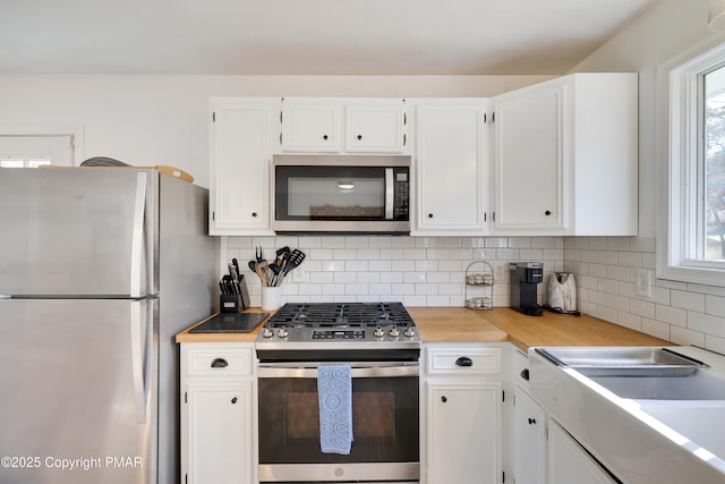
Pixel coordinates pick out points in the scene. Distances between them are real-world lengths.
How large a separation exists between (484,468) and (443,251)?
1.29 m

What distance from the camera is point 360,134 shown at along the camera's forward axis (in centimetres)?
195

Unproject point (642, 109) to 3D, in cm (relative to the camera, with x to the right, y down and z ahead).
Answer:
(146, -69, 165)

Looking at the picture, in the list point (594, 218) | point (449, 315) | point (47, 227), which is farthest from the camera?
point (449, 315)

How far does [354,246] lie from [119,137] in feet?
6.13

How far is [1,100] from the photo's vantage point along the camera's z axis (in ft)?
7.40

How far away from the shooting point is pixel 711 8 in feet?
2.69

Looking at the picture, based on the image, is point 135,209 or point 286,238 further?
point 286,238

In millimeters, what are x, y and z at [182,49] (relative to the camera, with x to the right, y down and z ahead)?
(-1104, -1184, 1949)

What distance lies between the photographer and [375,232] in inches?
74.6

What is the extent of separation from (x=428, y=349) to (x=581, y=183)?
121 cm

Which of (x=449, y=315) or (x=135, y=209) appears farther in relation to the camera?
(x=449, y=315)

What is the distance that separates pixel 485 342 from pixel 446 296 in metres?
0.66

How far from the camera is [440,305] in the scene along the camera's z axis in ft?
7.56

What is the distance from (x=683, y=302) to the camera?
1.44 m

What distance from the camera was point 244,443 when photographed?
5.34 ft

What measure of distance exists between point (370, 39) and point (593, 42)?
1.33 metres

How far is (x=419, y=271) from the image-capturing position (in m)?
2.30

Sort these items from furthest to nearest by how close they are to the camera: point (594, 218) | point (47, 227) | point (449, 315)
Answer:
point (449, 315)
point (594, 218)
point (47, 227)

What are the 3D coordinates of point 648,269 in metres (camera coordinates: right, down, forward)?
(1.46, 0.14, 1.62)

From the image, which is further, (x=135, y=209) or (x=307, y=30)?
(x=307, y=30)

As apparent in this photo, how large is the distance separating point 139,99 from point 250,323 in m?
1.84

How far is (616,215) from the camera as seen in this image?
66.7 inches
